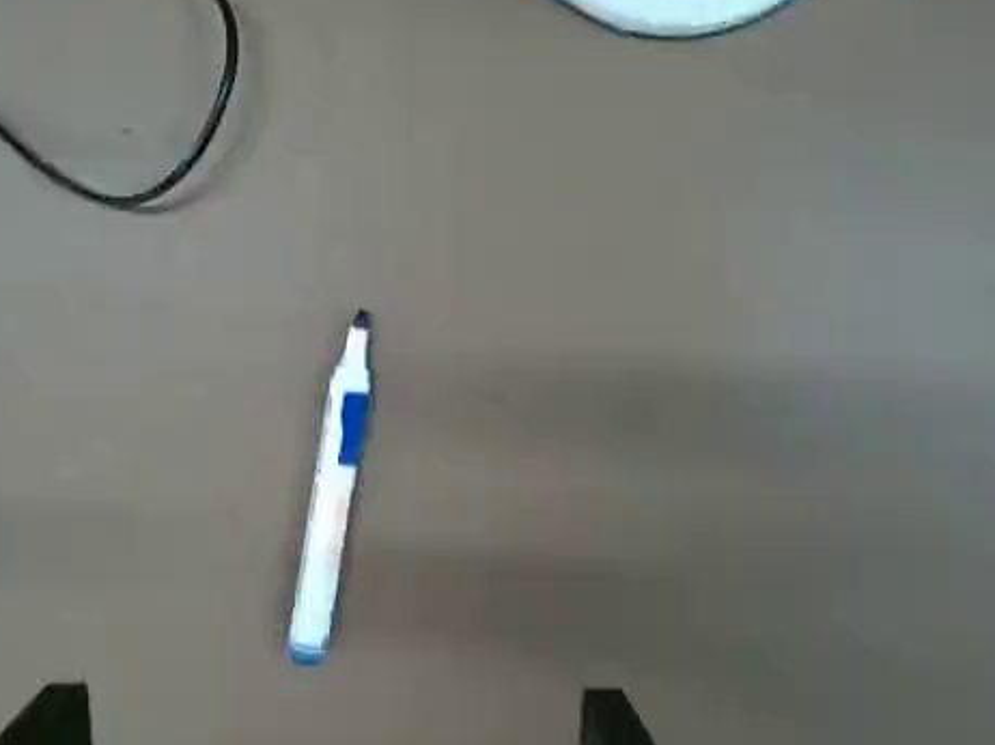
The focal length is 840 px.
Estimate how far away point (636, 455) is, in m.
0.324
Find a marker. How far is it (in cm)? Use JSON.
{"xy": [349, 386], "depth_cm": 31.3}
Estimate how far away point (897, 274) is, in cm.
31.6
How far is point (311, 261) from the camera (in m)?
0.314
